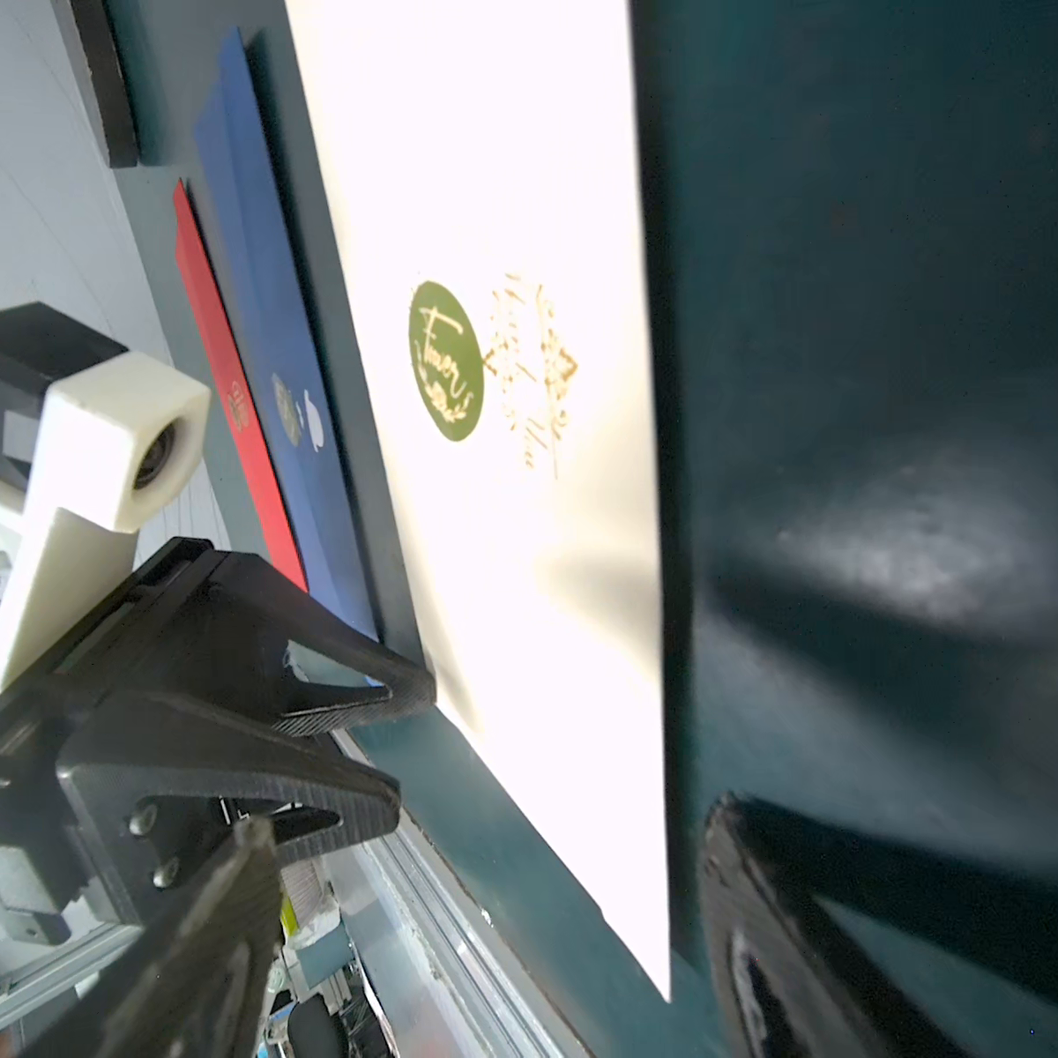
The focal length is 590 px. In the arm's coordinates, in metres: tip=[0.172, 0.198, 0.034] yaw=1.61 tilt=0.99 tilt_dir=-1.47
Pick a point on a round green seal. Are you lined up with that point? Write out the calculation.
Round green seal: pixel (443, 336)
Spot straight below the gripper: (622, 763)
Error right in the image ≈ -0.060 m
Error up in the image ≈ 0.061 m
Image right, in the arm's axes = (cos(yaw), sin(yaw)) = (cos(1.61), sin(1.61)) = (-0.039, 0.999)
Image up, in the arm's axes = (-sin(yaw), cos(yaw)) = (-0.999, -0.039)
Move = error right × image right + error up × image up = -0.060 × (-0.039, 0.999) + 0.061 × (-0.999, -0.039) = (-0.059, -0.062) m
Goal = tip + move = (0.172, 0.198) + (-0.059, -0.062) = (0.113, 0.136) m
Length of the move = √((-0.059)² + (-0.062)²) = 0.086 m
Lined up (within 0.02 m)? 0.086 ≥ 0.02, so no
